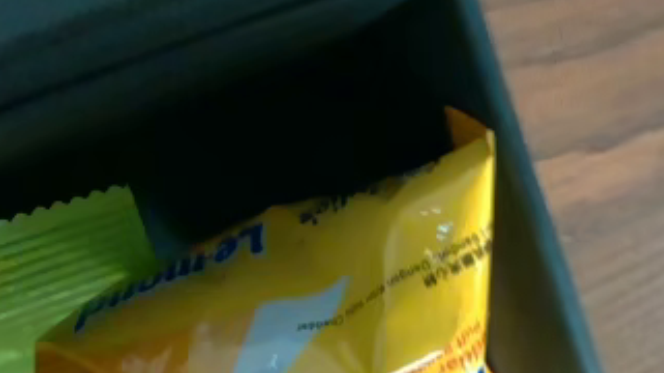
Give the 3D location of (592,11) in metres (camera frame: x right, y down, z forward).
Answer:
(0.070, -0.047, 0.180)

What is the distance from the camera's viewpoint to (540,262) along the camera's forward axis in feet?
0.30

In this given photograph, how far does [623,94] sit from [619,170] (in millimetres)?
21

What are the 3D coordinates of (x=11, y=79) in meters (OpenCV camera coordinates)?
(-0.033, -0.011, 0.070)

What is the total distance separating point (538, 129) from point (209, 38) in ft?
0.40

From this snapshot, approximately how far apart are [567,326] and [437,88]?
38 millimetres

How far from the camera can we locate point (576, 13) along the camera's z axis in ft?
0.59

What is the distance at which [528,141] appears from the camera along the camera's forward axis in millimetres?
176

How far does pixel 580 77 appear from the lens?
179 millimetres

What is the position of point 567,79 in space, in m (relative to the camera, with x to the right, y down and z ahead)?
(0.063, -0.028, 0.178)

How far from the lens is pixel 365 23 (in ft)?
0.35

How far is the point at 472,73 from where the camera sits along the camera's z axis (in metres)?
0.09

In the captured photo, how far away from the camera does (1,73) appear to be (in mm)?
70

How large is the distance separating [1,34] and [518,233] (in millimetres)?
68

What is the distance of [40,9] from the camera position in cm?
7.2

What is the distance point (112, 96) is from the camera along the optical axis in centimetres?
8.6

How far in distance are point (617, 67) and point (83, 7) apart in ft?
0.50
